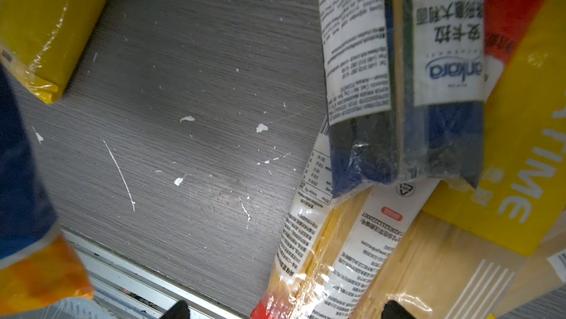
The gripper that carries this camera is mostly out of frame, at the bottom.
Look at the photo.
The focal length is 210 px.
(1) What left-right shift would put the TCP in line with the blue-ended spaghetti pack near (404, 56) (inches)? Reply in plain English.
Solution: 2.3 inches right to line up with the blue-ended spaghetti pack near (404, 56).
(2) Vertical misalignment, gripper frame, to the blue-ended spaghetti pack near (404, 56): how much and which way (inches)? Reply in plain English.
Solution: A correction of 3.8 inches up.
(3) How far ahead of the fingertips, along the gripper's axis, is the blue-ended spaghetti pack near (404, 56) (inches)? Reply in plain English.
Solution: 2.1 inches.
